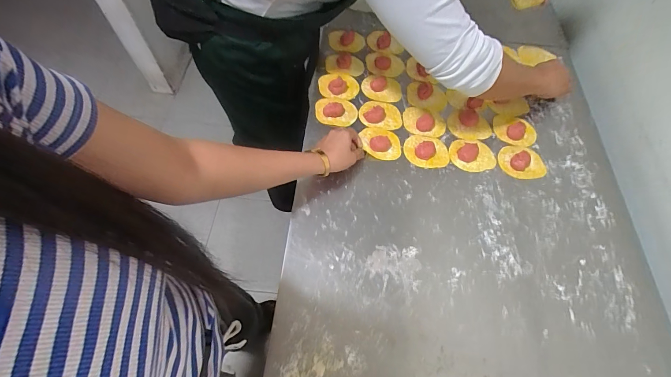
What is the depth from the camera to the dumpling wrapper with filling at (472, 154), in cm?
63.5
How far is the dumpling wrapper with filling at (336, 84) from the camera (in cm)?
70.2
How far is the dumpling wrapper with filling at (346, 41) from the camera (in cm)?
79.1
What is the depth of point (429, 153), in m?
0.618
